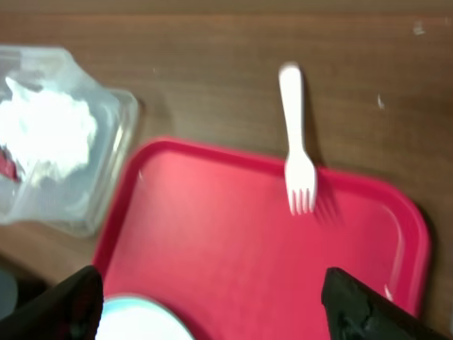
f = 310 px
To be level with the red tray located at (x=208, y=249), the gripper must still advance 17.7 cm.
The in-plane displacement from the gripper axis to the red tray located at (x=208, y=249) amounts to 0.5 cm left and 13.2 cm down.
